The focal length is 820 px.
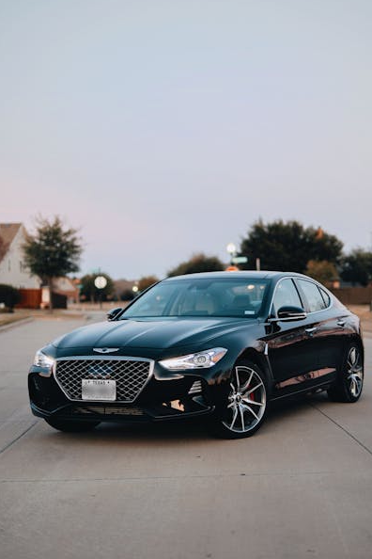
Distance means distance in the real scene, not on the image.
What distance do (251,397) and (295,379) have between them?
1015 mm

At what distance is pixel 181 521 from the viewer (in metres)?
4.85

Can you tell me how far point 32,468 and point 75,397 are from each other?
0.91 metres

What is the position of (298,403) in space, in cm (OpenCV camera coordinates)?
(134, 148, 983)

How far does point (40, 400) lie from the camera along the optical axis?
7.48 meters

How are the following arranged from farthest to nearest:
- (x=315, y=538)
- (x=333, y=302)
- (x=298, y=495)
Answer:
(x=333, y=302), (x=298, y=495), (x=315, y=538)

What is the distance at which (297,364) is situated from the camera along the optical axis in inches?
334

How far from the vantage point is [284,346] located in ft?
27.0

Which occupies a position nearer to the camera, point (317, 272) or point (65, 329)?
point (65, 329)

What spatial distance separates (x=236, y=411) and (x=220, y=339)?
0.66 meters

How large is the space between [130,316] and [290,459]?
288 cm

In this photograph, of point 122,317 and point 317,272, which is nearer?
point 122,317

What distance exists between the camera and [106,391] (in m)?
7.00

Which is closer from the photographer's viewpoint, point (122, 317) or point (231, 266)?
point (122, 317)

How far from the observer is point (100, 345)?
7.28 m

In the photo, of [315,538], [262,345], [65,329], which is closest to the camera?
[315,538]

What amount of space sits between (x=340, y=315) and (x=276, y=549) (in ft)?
19.1

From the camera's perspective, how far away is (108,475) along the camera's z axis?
238 inches

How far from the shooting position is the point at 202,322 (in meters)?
7.82

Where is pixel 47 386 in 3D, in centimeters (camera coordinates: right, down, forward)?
(-123, 95, 735)

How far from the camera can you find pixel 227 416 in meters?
7.23

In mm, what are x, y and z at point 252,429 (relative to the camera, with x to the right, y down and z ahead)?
(600, 1359, 7466)

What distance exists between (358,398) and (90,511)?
18.2ft
